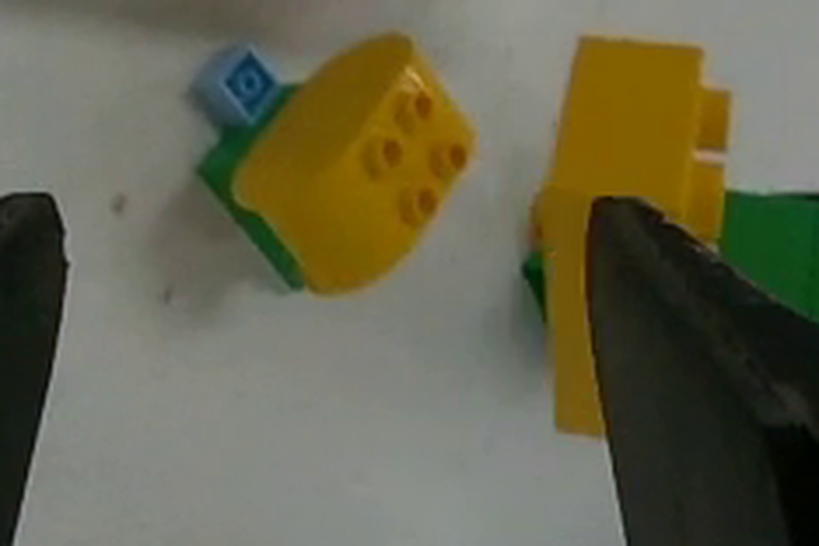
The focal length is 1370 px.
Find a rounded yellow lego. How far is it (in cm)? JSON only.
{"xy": [355, 169], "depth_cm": 31.8}
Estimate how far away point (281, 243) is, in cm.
32.6
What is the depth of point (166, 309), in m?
0.344
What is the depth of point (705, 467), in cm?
9.6
